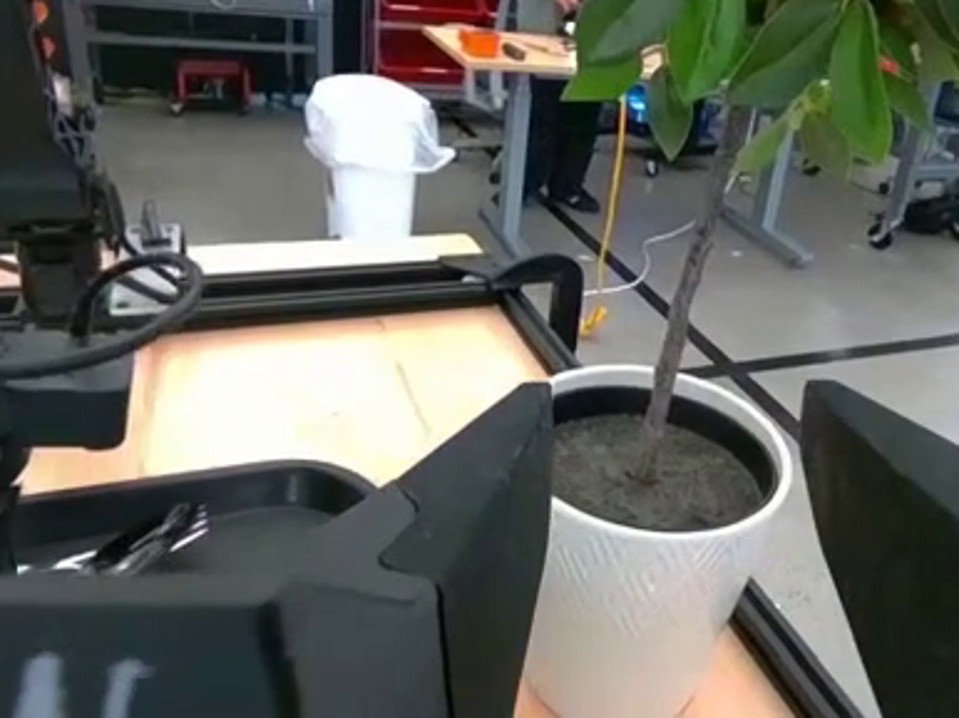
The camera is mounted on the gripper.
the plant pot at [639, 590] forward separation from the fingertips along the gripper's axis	16.0 cm
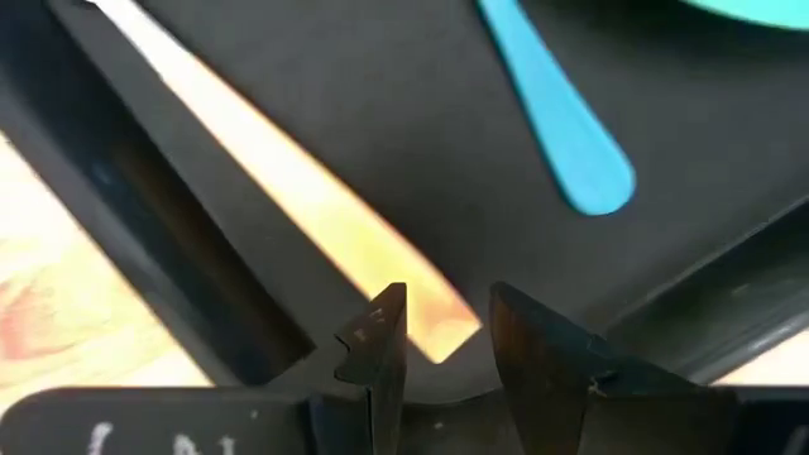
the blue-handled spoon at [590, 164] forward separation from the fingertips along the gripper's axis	3.4 cm
